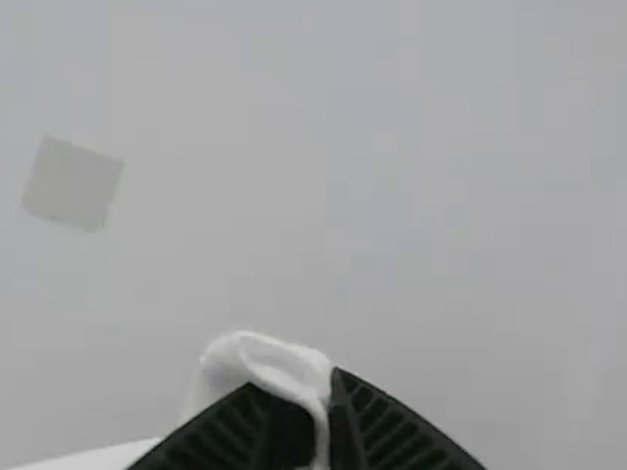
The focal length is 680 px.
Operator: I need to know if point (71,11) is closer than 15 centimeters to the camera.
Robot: no
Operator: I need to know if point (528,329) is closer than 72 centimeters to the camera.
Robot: yes
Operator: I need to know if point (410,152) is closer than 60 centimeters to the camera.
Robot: yes
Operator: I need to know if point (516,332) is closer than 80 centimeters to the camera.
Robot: yes
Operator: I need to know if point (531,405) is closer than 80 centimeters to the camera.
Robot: yes
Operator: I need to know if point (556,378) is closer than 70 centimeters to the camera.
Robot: yes
